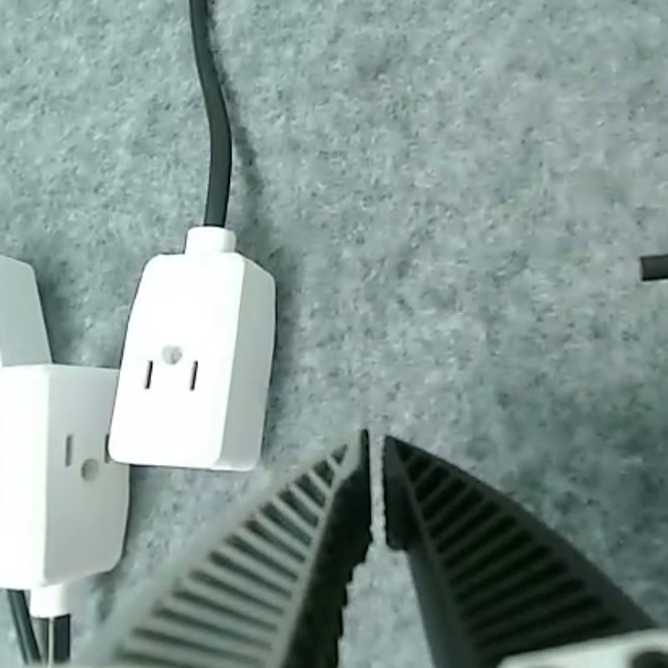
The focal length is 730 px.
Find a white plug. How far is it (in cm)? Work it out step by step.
Location: (190, 409)
Endpoints: (182, 465), (212, 227)
Size in the image = √((212 − 182)² + (465 − 227)²) = 240 px
Actual size ≈ 5.7 cm
Depth = focal length × actual size ÷ size in the image = 730 × 5.7 ÷ 240 = 17.3 cm
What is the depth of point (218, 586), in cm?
8.9
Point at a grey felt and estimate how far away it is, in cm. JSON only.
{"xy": [482, 120], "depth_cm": 17.7}
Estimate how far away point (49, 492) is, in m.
0.162
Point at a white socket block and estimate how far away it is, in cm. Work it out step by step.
Location: (49, 490)
Endpoints: (45, 367), (54, 582)
Size in the image = √((54 − 45)² + (582 − 367)²) = 215 px
Actual size ≈ 4.8 cm
Depth = focal length × actual size ÷ size in the image = 730 × 4.8 ÷ 215 = 16.3 cm
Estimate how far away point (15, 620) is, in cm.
18.1
